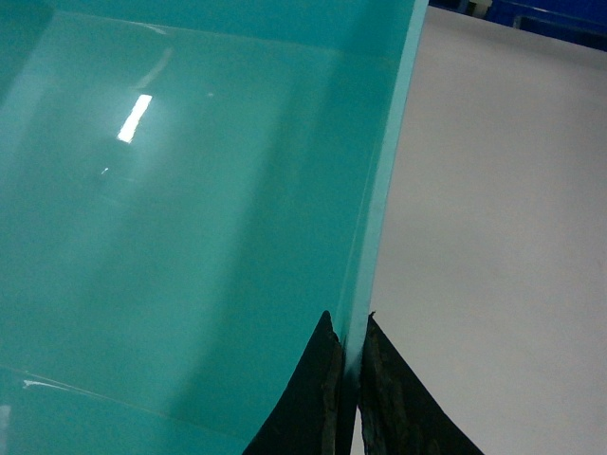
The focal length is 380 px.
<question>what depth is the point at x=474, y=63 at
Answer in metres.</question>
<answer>0.396 metres</answer>
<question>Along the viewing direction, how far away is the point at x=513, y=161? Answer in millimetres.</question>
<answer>356 millimetres</answer>
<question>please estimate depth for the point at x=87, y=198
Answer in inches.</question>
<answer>8.5 inches</answer>
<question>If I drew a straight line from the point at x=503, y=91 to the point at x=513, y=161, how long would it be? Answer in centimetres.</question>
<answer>8.3 centimetres</answer>
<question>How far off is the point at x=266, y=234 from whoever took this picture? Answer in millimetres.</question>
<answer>201 millimetres</answer>
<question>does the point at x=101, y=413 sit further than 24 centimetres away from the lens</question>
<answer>no</answer>
